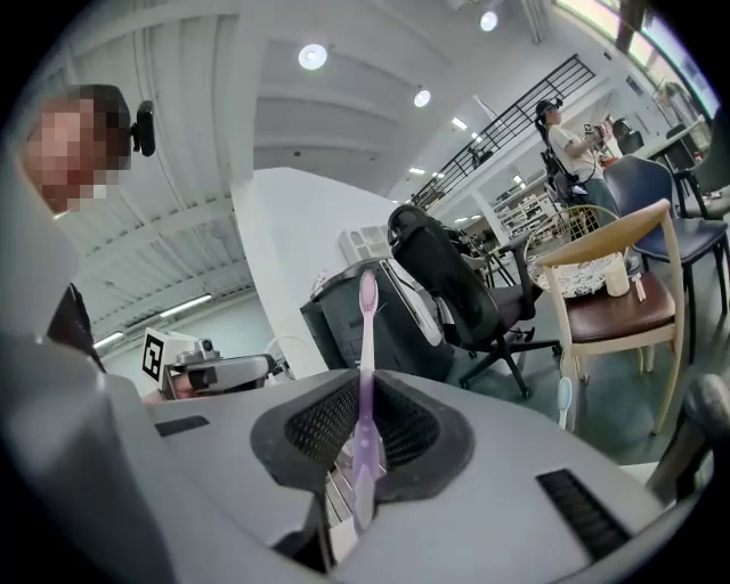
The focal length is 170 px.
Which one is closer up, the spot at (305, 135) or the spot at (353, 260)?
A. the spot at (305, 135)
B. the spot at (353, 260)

B

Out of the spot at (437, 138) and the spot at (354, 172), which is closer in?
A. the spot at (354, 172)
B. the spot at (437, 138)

B

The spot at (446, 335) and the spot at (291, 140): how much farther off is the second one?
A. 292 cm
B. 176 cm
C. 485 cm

A

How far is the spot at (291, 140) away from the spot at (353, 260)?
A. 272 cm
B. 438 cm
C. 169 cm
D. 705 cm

B

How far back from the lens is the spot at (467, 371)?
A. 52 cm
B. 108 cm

B

